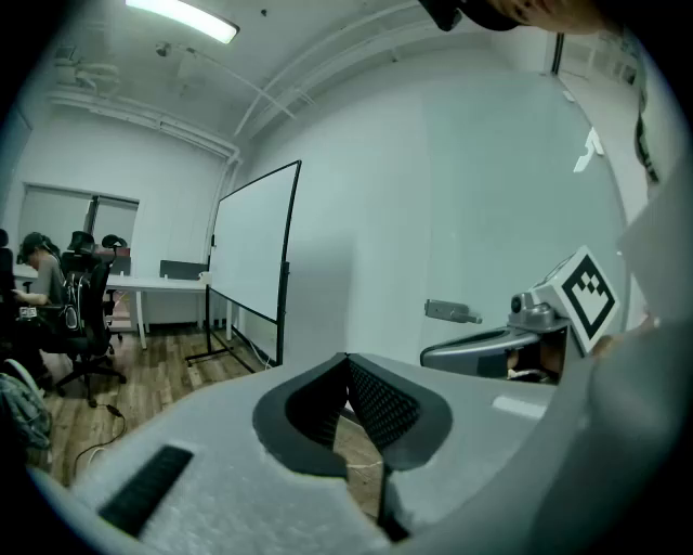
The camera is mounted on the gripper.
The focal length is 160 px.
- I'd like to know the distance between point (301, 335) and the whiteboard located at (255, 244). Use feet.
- ~2.7 ft
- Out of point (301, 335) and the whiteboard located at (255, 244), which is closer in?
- The whiteboard located at (255, 244)
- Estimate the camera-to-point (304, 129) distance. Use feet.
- ~5.3 ft
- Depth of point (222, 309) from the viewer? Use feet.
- ~7.4 ft
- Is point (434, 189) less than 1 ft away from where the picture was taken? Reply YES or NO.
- NO
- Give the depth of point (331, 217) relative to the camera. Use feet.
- ~4.1 ft
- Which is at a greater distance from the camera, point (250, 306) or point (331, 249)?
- Point (331, 249)
